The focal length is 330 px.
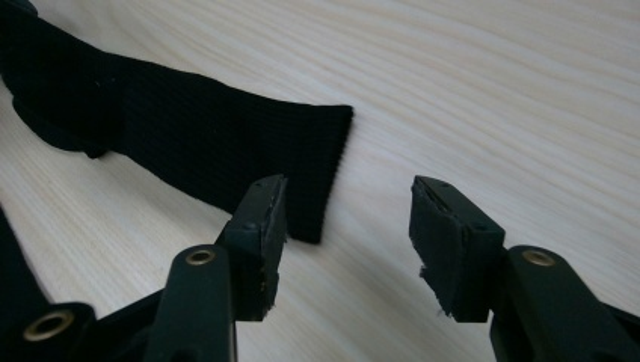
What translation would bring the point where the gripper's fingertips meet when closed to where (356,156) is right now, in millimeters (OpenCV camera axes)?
(10, -19, 52)

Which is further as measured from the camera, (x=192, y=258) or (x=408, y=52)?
(x=408, y=52)

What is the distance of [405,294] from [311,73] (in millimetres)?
127

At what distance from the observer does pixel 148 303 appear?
65 millimetres

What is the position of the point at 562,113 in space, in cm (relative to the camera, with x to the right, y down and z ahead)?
(11.9, -3.3, 15.9)

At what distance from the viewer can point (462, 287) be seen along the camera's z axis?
0.07 m

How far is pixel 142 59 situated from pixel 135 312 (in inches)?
7.70

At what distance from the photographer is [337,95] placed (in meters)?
0.18

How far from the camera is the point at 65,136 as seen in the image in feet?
0.62

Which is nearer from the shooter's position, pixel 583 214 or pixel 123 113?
pixel 583 214

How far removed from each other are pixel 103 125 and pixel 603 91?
265 mm

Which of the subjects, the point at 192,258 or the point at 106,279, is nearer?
the point at 192,258

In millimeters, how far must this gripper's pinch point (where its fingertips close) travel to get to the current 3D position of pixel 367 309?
53

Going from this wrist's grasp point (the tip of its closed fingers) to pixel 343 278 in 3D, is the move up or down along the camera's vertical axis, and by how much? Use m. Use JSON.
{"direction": "down", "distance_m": 0.035}

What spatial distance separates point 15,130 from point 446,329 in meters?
0.26

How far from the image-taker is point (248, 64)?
19.7cm

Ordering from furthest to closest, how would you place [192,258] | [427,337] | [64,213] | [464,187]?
[64,213] → [464,187] → [427,337] → [192,258]

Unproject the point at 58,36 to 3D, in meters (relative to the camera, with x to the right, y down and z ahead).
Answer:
(-0.162, -0.089, 0.202)

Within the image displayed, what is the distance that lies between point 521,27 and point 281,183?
0.569 ft

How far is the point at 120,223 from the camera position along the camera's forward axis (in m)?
0.17

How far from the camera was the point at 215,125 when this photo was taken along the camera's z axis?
17.4 centimetres

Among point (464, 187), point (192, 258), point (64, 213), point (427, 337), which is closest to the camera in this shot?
point (192, 258)

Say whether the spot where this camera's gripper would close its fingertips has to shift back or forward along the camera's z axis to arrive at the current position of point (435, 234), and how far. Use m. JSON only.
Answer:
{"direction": "back", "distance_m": 0.029}

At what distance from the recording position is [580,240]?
135 mm

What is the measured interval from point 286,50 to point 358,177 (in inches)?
3.71

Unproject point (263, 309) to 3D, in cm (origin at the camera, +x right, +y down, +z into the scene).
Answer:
(-1.3, 3.0, 7.6)

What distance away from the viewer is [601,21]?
0.582 ft
